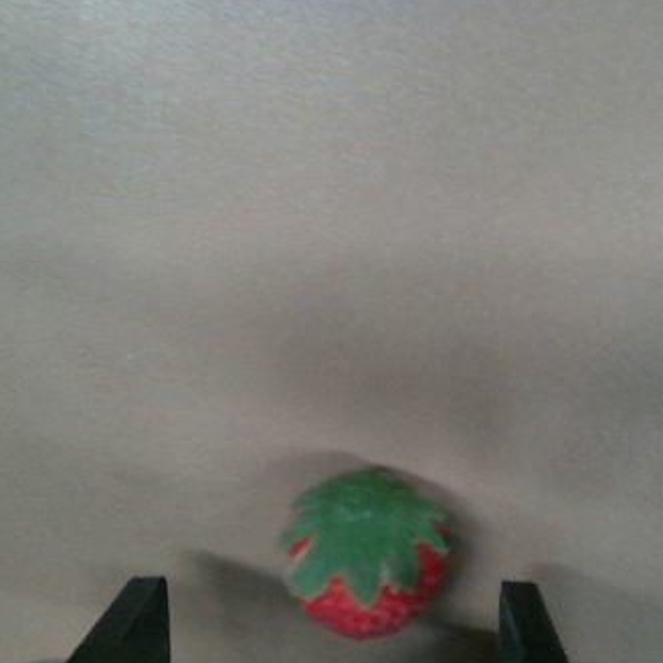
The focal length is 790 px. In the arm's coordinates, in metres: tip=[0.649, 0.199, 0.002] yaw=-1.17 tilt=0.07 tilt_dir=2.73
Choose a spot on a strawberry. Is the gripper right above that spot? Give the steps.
Strawberry: pixel (366, 548)
Going straight down, the gripper lands at: (342, 601)
Error right in the image ≈ 0.008 m
Error up in the image ≈ 0.024 m
Image right, in the arm's axes = (cos(yaw), sin(yaw)) = (cos(-1.17), sin(-1.17)) = (0.390, -0.921)
Image up, in the arm's axes = (-sin(yaw), cos(yaw)) = (0.921, 0.390)
Move = error right × image right + error up × image up = 0.008 × (0.390, -0.921) + 0.024 × (0.921, 0.390) = (0.025, 0.002) m
Target = tip + move = (0.649, 0.199) + (0.025, 0.002) = (0.674, 0.201) m
Length of the move = √(0.025² + 0.002²) = 0.025 m
Lined up (within 0.02 m)? 0.025 ≥ 0.02, so no
